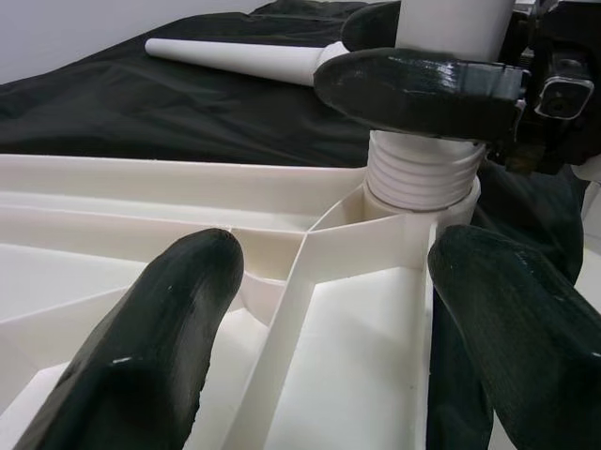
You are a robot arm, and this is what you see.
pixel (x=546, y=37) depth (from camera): 110 millimetres
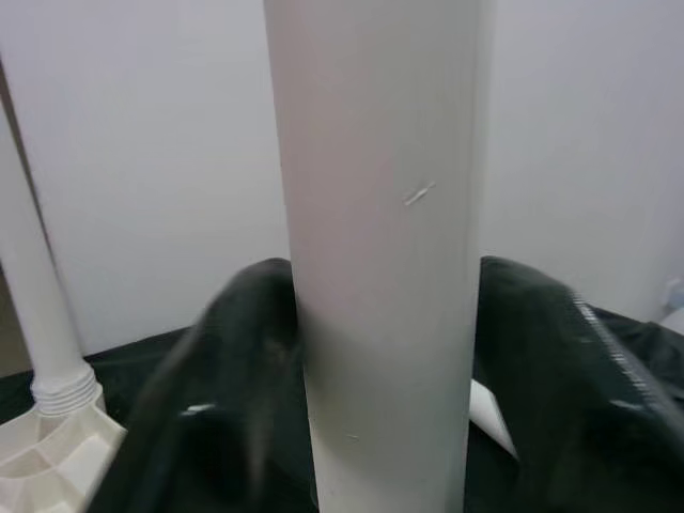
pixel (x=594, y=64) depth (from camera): 796 millimetres
